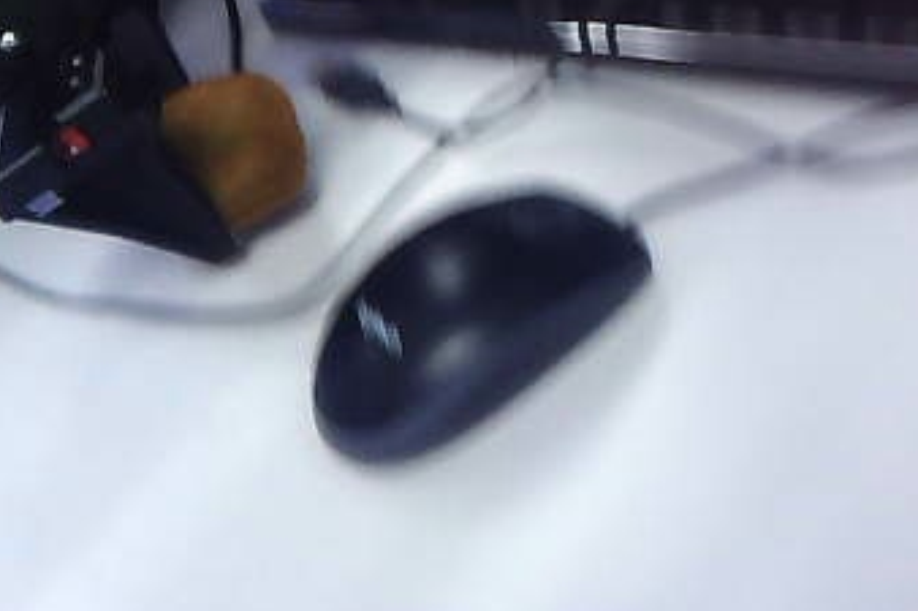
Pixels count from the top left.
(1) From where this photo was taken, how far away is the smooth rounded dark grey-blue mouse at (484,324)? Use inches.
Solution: About 13.3 in.
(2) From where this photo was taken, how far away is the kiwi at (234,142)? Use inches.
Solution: About 16.2 in.
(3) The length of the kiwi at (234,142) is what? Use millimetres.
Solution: 57 mm end to end.
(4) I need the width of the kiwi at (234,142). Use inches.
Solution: It measures about 1.6 in.
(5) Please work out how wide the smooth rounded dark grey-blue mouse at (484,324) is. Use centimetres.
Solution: About 5.6 cm.
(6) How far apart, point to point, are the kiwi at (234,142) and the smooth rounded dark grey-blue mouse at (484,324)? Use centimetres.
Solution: About 11.9 cm apart.
